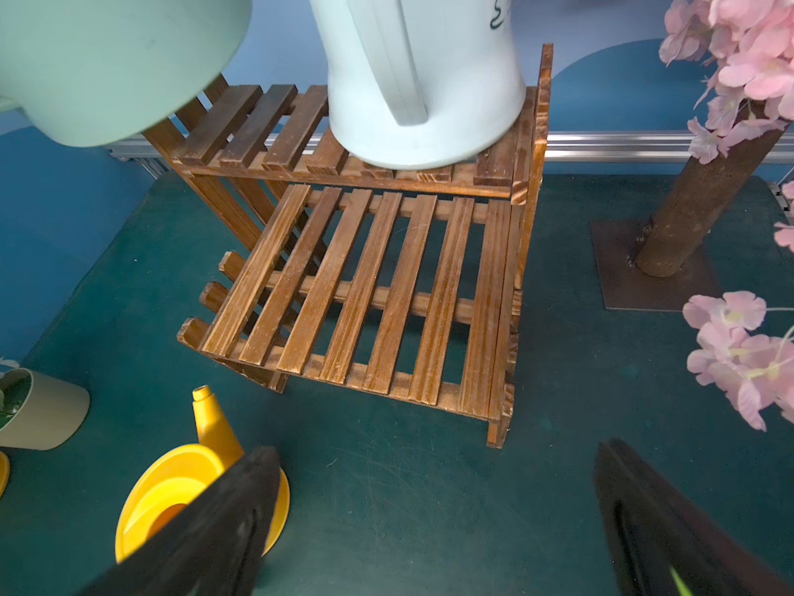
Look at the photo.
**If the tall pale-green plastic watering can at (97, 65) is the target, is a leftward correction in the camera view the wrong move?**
No

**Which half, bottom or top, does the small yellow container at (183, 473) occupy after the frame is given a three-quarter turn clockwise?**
Bottom

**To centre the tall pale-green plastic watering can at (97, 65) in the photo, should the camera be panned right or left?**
Left

